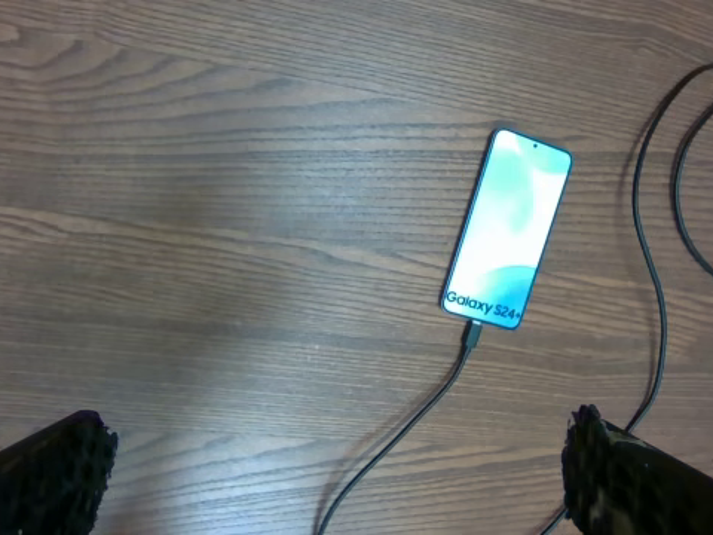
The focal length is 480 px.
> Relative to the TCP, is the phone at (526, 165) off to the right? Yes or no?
yes
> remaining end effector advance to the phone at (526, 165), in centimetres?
Looks like 32.5 centimetres.
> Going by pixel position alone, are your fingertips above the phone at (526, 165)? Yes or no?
No.
